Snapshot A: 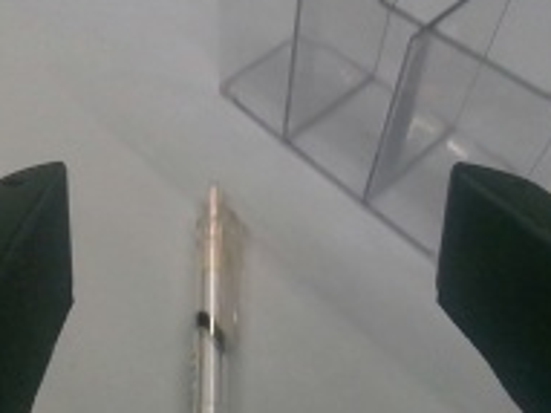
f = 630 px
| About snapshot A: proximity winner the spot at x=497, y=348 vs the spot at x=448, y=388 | the spot at x=497, y=348 |
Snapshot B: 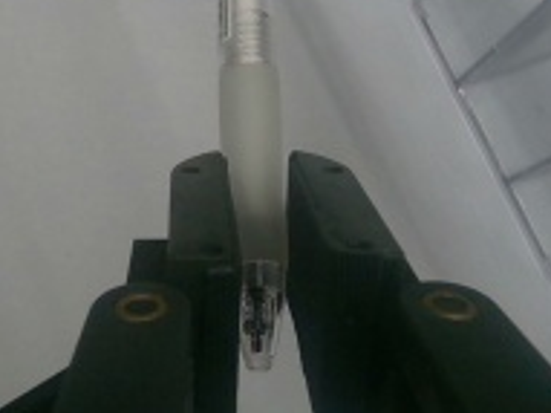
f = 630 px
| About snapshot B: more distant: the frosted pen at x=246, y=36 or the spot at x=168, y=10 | the spot at x=168, y=10 |
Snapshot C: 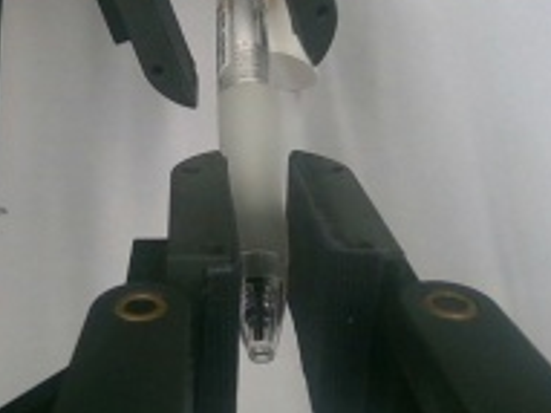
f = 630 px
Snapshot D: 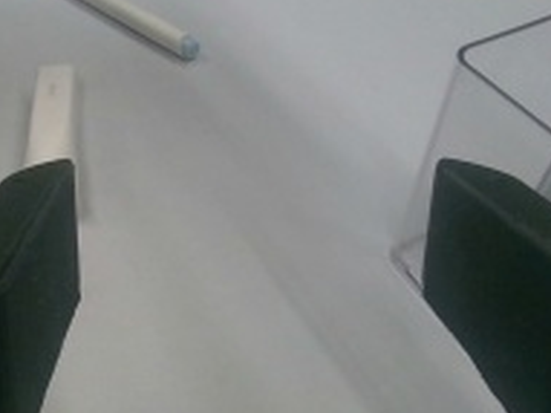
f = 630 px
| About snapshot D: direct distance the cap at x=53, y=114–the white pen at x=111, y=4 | 10.8 centimeters |
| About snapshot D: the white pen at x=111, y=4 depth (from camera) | 35.3 centimeters |
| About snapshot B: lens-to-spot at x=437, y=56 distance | 25.3 centimeters |
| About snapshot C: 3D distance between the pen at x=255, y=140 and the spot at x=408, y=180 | 15.4 centimeters |
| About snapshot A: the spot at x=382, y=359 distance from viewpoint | 20.9 centimeters |
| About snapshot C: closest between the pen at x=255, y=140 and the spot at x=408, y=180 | the pen at x=255, y=140 |
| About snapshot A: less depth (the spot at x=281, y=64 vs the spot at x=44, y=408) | the spot at x=44, y=408 |
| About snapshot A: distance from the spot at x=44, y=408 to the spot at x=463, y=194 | 14.7 centimeters |
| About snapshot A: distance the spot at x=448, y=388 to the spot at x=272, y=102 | 11.7 centimeters |
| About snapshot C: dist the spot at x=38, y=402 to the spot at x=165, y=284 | 2.0 centimeters |
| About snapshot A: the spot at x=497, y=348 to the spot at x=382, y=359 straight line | 12.0 centimeters |
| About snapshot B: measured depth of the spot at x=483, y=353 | 6.7 centimeters |
